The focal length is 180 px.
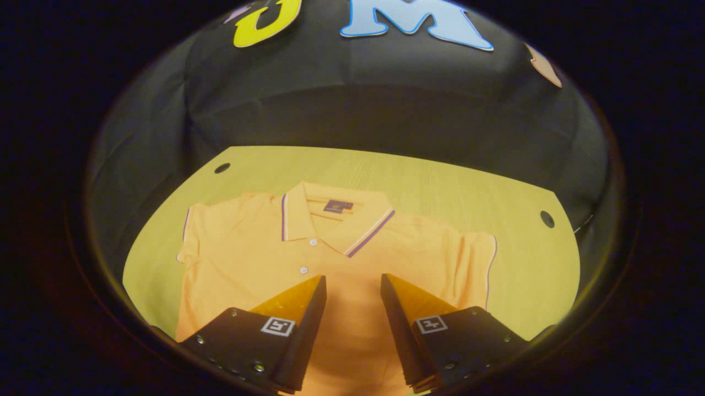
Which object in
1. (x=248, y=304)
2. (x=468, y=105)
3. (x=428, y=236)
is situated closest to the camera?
(x=248, y=304)

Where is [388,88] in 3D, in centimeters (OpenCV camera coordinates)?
(7.8, -29.0, 31.2)

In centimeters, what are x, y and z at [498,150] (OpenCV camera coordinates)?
(37.7, -15.2, 32.3)

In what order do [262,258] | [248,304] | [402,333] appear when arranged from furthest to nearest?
[262,258], [248,304], [402,333]

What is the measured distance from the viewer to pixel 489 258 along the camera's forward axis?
18.6 cm

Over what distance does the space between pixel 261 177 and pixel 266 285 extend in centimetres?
28.4

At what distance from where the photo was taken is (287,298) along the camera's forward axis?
102 mm

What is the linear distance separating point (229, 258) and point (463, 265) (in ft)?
1.06

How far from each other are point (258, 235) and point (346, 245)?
132 mm

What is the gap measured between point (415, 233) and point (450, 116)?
31.5 centimetres

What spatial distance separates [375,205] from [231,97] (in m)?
0.63

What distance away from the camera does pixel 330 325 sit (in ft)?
0.47

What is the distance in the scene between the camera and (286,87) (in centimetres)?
35.5

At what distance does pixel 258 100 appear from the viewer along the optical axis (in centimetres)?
39.6

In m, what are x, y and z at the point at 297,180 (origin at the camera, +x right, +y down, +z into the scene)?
(-0.116, -0.052, 0.355)

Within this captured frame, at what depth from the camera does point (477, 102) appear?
263mm

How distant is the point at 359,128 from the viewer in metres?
0.41

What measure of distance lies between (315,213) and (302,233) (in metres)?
0.05

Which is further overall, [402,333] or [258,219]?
[258,219]

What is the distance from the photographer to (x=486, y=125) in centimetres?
29.4

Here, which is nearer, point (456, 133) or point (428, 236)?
point (428, 236)

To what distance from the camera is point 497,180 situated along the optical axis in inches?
13.85

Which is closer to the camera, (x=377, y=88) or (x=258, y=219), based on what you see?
(x=258, y=219)
